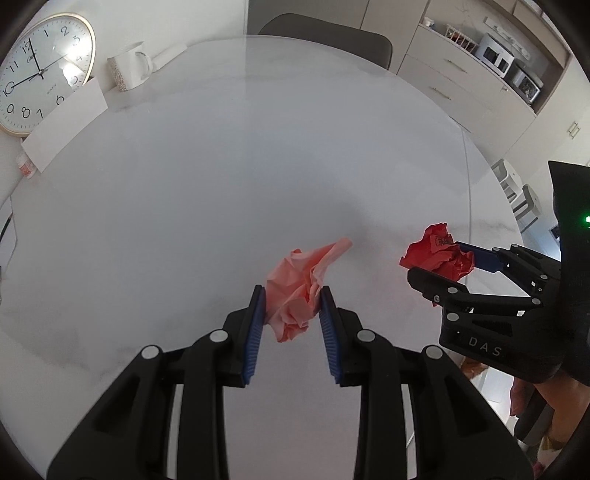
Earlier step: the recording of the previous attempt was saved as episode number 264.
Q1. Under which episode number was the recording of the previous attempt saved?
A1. The recording of the previous attempt was saved as episode number 264.

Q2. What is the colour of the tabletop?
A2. The tabletop is white.

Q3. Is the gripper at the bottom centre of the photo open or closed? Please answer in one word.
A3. Open

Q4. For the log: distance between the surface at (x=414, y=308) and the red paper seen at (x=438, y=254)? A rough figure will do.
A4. 7 cm

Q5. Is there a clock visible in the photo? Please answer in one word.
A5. Yes

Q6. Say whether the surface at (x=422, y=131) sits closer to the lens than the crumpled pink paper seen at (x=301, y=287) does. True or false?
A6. False

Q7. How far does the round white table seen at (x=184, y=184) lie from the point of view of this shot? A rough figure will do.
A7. 22 cm

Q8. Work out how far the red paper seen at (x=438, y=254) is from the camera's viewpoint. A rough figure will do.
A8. 15 cm

